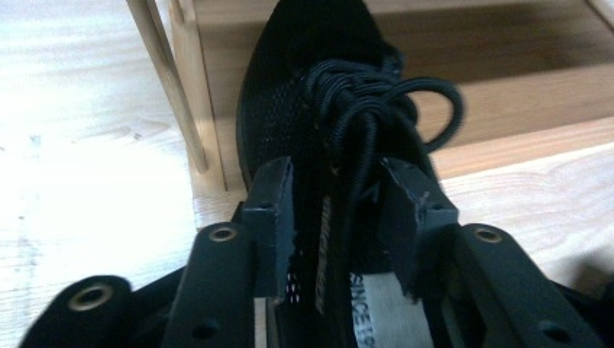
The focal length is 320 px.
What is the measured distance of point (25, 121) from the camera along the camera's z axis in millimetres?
211

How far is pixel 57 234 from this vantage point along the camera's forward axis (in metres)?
0.183

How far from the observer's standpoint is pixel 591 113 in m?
0.279

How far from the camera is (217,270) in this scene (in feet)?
0.203

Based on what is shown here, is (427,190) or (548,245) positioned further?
(548,245)

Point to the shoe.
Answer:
(319, 93)

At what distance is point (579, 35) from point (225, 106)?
371 millimetres

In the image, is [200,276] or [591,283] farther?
[591,283]

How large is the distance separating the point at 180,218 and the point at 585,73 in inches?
15.16

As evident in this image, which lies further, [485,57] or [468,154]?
[485,57]

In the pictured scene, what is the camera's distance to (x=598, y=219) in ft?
0.772

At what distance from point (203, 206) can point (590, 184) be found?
0.295m

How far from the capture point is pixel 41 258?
6.94 inches

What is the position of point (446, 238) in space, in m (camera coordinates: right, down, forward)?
(0.034, 0.016, 0.076)

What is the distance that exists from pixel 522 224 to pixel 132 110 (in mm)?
292

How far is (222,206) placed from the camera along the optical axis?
19.2 cm

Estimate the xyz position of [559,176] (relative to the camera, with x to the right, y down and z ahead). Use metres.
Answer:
(0.201, 0.001, 0.249)

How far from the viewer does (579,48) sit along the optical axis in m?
0.317
